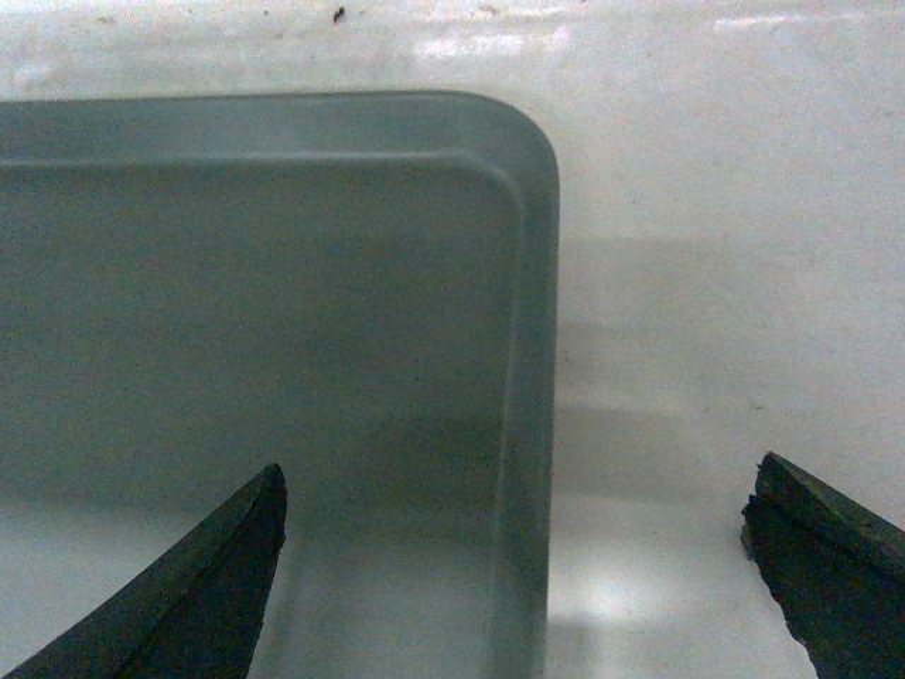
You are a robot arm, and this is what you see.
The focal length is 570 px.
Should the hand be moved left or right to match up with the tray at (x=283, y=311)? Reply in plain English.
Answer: In this image, the tray at (x=283, y=311) sits on the gripper's left.
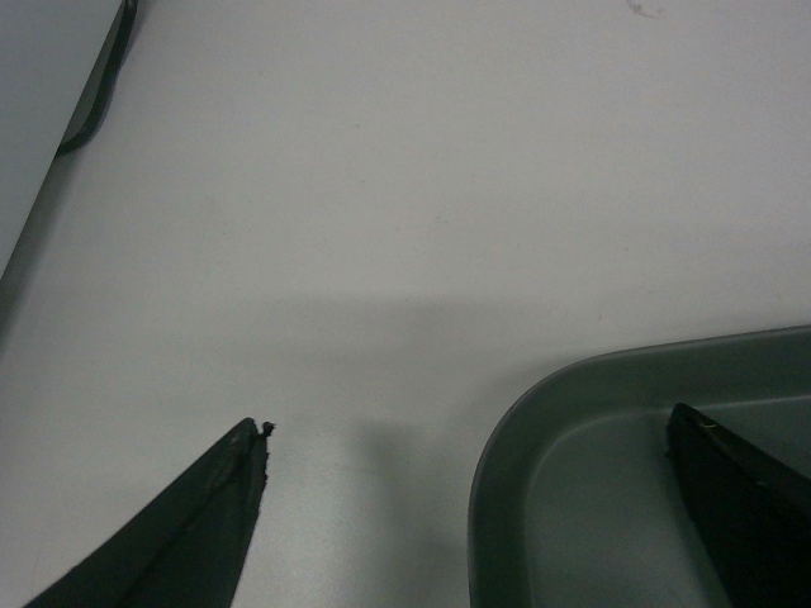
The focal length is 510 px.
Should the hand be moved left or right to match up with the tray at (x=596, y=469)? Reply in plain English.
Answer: In this image, the tray at (x=596, y=469) sits on the gripper's right.
